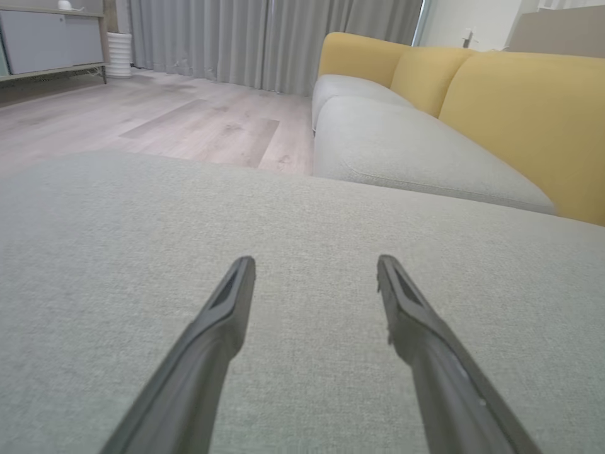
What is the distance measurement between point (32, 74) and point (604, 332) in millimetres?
2646

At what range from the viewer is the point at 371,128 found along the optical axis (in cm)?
92.7

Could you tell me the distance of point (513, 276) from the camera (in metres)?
0.309

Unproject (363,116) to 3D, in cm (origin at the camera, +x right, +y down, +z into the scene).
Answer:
(21.3, -37.9, 107.2)

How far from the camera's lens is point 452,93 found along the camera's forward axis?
149.3cm

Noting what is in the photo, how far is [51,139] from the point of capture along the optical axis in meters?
1.437

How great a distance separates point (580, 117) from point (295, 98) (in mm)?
2892

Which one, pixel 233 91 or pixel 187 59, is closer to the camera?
pixel 233 91

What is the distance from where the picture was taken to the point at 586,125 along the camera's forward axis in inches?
28.07

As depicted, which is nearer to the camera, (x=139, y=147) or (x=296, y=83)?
(x=139, y=147)

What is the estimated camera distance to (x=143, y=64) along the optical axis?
11.438ft

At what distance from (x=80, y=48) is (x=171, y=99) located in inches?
25.75

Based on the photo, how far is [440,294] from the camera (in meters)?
0.272

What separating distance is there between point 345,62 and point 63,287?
289.1cm

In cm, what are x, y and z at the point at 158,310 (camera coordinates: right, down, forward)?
(-10.4, 6.1, 22.3)

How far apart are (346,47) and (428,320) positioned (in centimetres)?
299.0

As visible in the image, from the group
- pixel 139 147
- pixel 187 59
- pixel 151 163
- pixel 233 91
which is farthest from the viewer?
pixel 187 59

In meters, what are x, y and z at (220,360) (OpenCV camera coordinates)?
(-0.020, 0.033, 0.074)

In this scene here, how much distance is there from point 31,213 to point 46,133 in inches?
61.96

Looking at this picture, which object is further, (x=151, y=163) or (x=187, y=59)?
(x=187, y=59)

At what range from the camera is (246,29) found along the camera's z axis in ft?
10.859

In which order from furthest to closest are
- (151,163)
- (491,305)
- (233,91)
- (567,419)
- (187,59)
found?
(187,59)
(233,91)
(151,163)
(491,305)
(567,419)

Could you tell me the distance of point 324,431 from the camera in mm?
174
